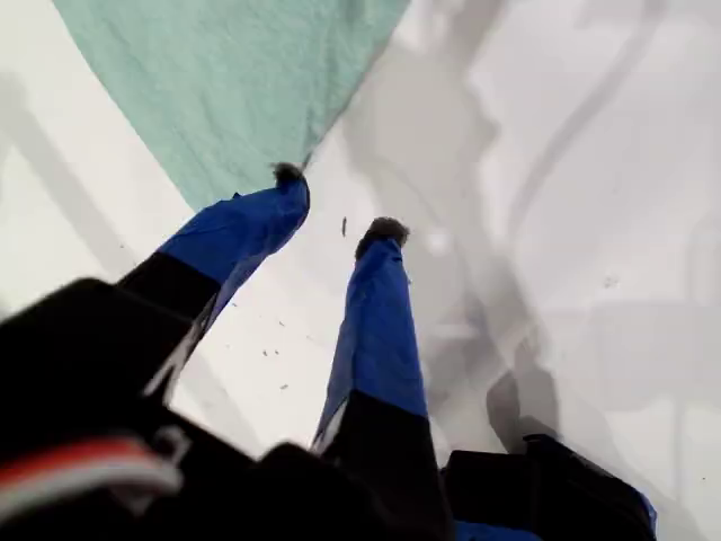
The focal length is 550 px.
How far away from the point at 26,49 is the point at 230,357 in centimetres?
22.6

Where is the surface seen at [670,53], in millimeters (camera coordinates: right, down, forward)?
(118, -81, 208)

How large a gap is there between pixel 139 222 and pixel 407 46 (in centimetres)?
20.6

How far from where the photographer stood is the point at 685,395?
0.249m

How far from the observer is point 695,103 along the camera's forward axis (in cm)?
21.0

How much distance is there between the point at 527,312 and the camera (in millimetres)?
269

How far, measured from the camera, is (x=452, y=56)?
243 millimetres

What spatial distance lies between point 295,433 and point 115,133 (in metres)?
0.224

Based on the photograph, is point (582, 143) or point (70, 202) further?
point (70, 202)

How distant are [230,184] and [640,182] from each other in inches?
8.34

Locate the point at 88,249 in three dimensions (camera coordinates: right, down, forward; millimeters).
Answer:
(-181, -14, 378)

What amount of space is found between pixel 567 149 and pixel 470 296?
86 mm

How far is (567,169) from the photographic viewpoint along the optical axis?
238 millimetres

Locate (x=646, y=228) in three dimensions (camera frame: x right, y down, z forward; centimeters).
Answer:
(12.1, -1.8, 23.2)

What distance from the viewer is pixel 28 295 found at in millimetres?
410

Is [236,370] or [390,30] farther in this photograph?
[236,370]

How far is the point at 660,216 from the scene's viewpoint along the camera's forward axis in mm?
228

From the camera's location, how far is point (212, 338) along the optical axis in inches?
14.55

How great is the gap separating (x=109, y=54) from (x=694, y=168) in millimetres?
301

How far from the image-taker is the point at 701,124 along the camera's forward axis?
0.694 ft

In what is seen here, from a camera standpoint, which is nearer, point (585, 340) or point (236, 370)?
point (585, 340)
